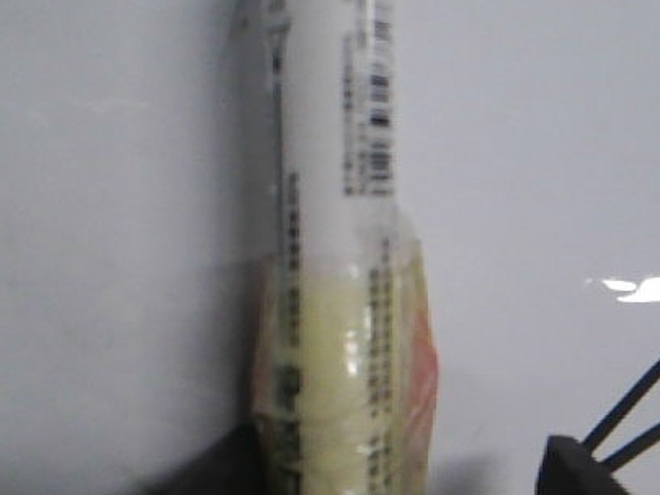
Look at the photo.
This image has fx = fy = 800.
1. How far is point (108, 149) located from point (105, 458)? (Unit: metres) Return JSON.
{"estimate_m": 0.044}
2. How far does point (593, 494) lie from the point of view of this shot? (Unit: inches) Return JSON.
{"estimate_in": 3.8}
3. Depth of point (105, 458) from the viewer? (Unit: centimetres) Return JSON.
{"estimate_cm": 11.8}
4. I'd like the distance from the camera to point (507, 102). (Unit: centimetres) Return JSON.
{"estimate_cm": 12.4}
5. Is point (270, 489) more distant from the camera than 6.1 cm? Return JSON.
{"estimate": true}
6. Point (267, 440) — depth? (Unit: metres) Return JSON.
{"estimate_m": 0.102}
